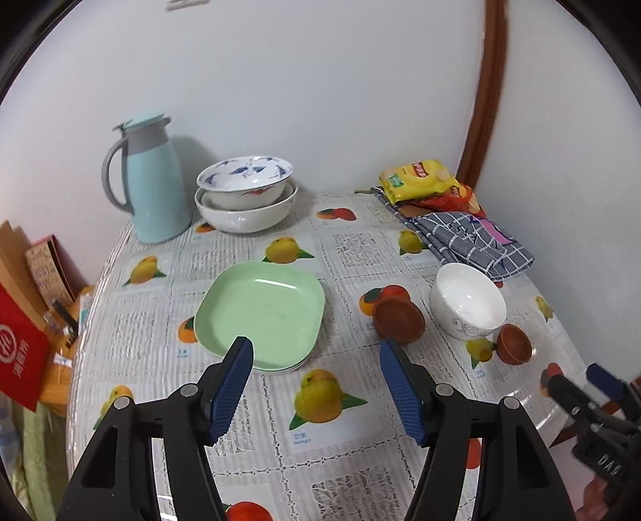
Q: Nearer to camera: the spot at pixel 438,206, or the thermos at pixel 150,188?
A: the thermos at pixel 150,188
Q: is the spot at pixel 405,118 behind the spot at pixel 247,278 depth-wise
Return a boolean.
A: true
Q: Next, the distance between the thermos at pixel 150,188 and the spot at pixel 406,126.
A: 0.611 m
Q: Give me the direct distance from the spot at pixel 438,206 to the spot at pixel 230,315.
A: 0.529 m
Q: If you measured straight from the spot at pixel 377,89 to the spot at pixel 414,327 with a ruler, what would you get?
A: 0.535 m
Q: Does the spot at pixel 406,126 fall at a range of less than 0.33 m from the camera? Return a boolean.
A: false
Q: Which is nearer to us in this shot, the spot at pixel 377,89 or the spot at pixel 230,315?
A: the spot at pixel 230,315
